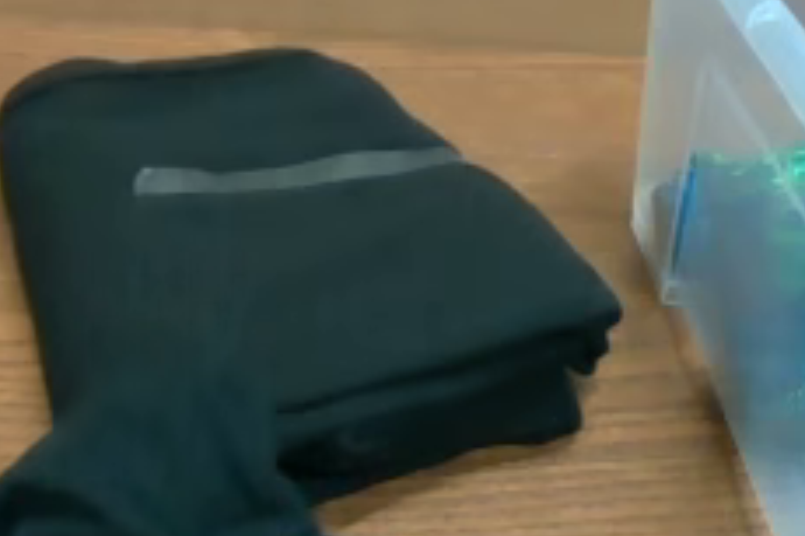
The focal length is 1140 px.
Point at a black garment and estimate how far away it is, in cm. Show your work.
Location: (411, 310)
Edge pixels: (29, 288), (578, 257)
Apparent span = √((578 - 29)² + (288 - 257)²) = 550 px
Physical span ≈ 17.0 cm
Depth = focal length × physical span / apparent span = 1140 × 17.0 / 550 = 35.2 cm
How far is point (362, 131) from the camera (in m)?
0.416
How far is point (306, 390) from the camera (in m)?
0.293
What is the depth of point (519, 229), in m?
0.362
